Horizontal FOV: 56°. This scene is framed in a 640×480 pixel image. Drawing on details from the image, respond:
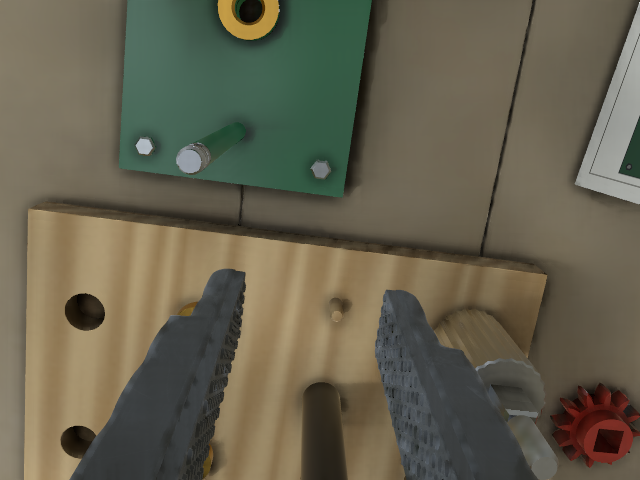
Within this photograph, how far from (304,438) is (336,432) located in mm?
18

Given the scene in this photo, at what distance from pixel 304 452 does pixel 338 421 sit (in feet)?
0.111

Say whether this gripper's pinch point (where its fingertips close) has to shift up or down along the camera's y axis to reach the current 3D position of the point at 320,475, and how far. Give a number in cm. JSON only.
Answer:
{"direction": "down", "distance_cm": 8.8}

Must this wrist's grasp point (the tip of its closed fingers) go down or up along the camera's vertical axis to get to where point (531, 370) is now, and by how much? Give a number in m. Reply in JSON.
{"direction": "down", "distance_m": 0.041}

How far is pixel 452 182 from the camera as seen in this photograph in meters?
0.371

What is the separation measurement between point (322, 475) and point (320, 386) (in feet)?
0.287

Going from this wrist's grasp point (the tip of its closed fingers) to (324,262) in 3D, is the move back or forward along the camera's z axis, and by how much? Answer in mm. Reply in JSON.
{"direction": "forward", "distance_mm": 151}

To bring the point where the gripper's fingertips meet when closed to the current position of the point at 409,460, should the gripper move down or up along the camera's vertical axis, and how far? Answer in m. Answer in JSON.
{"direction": "down", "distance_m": 0.027}

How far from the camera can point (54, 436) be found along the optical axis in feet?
1.257

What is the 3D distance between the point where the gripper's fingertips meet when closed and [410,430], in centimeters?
7.2

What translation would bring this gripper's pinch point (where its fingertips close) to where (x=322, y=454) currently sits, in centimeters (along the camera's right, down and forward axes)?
(0.4, 8.4, 9.6)

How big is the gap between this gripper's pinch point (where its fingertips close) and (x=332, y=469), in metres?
0.122

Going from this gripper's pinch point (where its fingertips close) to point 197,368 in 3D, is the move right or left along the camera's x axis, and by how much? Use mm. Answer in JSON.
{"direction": "left", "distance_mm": 24}

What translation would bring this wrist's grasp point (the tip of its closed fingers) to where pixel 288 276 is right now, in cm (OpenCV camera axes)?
(-1.6, -0.3, 15.2)

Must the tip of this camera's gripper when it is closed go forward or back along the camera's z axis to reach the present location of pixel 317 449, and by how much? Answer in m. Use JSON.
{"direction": "forward", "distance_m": 0.101}

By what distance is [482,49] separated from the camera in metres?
0.351

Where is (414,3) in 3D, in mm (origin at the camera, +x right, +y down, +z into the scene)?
(54, -136, 344)

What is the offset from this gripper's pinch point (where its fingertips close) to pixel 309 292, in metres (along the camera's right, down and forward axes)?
(-0.003, 0.007, 0.155)

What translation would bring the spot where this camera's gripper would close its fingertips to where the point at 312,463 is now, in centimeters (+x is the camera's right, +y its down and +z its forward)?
(-0.1, 8.7, 9.2)

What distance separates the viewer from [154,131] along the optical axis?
338 mm
